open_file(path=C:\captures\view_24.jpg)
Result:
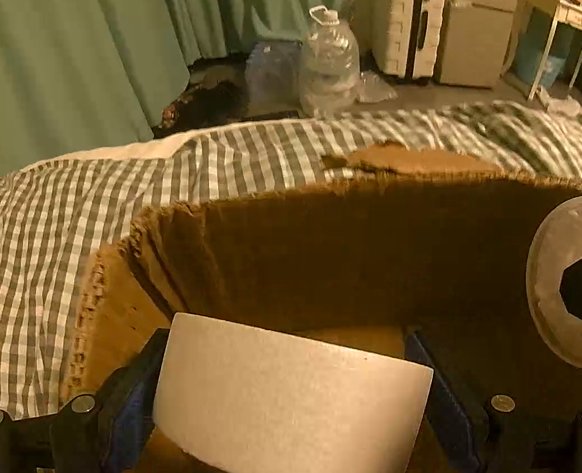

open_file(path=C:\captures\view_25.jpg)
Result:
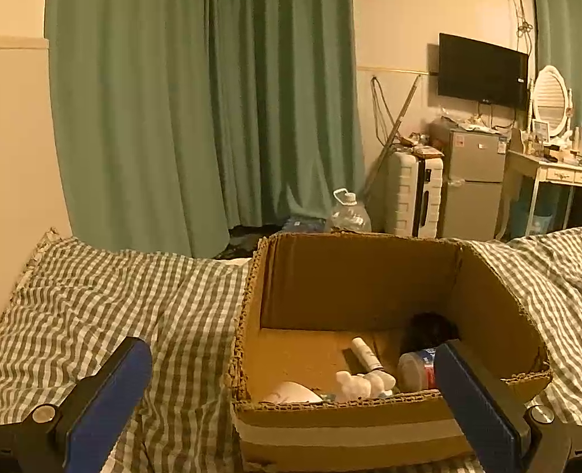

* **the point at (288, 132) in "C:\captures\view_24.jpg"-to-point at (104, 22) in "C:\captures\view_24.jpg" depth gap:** 0.533 m.
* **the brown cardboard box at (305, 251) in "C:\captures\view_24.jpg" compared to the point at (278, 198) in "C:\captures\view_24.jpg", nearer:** The point at (278, 198) in "C:\captures\view_24.jpg".
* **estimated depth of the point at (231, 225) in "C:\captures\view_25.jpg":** 2.354 m.
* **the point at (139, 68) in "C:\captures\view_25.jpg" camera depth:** 1.090 m.
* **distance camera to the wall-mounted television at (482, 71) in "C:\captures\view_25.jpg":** 1.904 m.
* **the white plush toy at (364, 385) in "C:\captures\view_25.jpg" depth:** 0.327 m.
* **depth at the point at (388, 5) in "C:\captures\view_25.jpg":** 1.835 m.
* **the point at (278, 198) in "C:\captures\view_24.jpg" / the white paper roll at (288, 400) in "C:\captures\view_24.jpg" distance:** 0.075 m.
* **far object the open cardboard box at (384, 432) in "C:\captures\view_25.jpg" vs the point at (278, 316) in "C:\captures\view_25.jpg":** The point at (278, 316) in "C:\captures\view_25.jpg".
